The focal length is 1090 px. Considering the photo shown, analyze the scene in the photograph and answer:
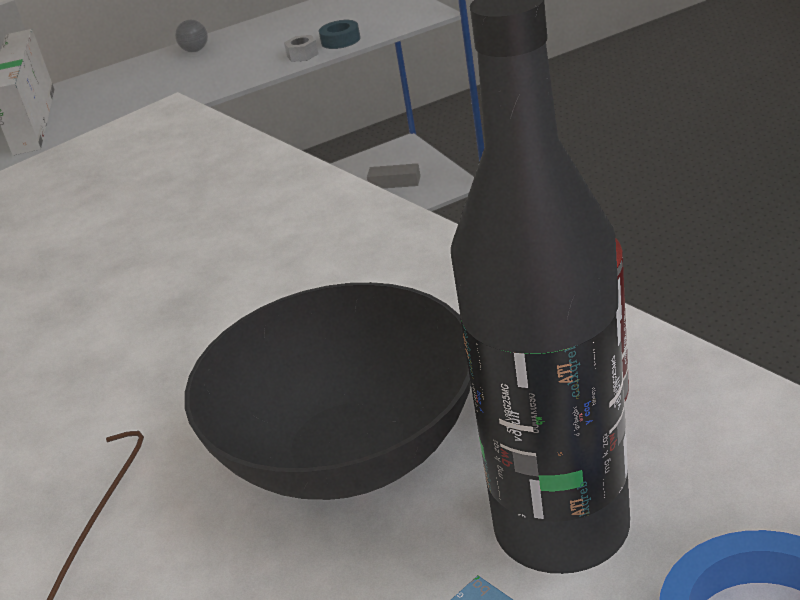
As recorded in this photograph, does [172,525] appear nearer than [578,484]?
No

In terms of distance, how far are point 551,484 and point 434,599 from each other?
9.6 centimetres

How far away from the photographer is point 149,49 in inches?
108.24

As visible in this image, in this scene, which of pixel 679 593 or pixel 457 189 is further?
pixel 457 189

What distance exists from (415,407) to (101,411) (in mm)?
226

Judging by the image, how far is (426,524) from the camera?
0.623 m

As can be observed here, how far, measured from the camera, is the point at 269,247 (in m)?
0.901

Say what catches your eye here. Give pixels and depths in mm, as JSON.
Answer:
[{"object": "bottle", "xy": [540, 315], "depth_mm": 481}]

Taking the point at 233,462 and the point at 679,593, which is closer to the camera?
the point at 679,593

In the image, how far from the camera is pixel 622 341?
2.126ft

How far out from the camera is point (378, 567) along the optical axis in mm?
602

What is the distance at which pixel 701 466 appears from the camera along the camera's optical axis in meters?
0.626

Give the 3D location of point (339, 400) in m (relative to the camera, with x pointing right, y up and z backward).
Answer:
(-0.040, -0.066, -0.718)

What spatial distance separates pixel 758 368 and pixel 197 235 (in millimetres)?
482

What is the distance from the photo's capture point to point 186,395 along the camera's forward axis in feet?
2.138

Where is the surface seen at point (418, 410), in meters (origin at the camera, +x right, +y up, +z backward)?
(0.012, -0.070, -0.693)

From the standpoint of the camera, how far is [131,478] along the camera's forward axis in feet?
2.280

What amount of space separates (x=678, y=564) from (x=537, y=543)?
0.237 ft
